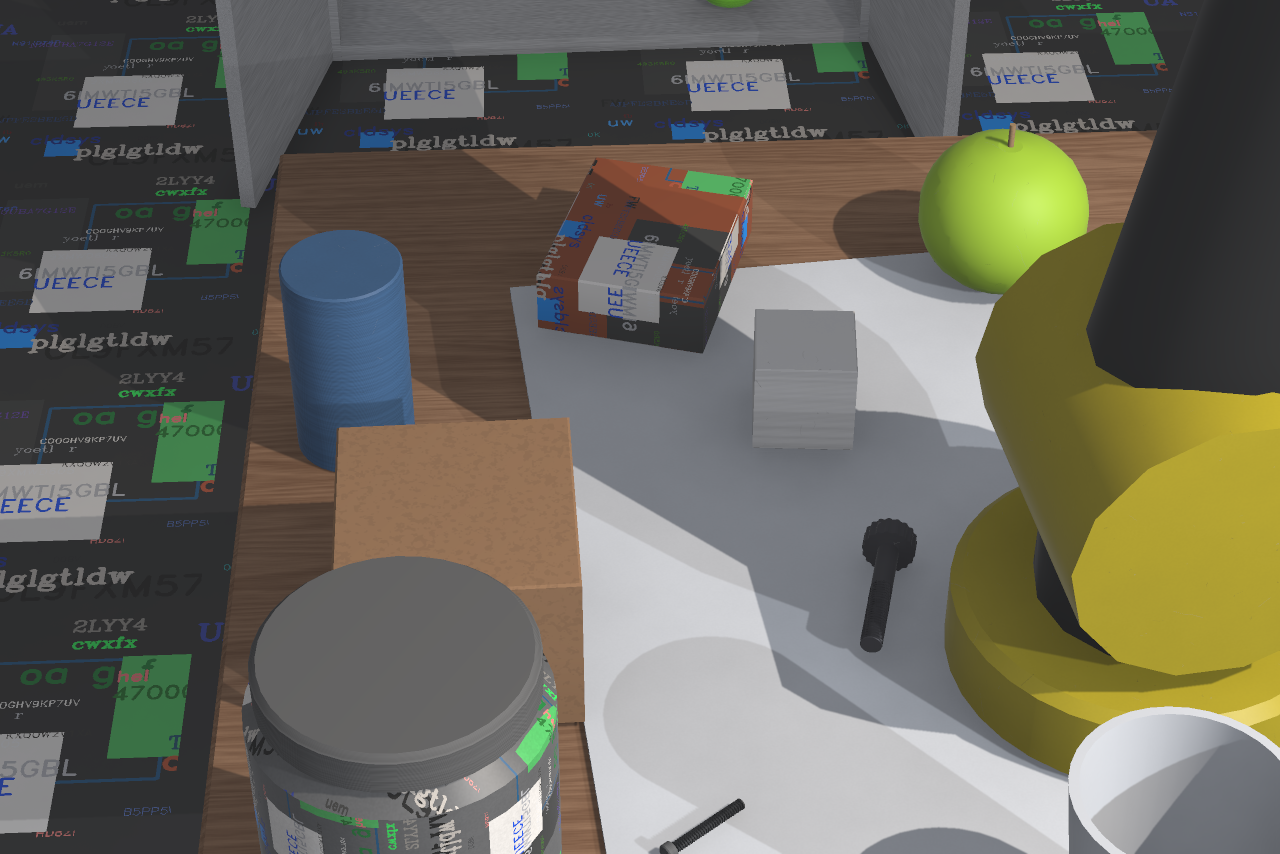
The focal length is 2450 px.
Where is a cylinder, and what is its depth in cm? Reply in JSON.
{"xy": [345, 337], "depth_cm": 89.3}
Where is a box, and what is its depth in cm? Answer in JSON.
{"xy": [645, 255], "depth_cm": 99.4}
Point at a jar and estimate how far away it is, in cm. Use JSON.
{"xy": [402, 716], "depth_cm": 65.8}
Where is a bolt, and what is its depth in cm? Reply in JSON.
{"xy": [702, 828], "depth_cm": 78.9}
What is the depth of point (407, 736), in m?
0.652
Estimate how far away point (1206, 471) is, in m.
0.727
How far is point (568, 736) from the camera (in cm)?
82.9
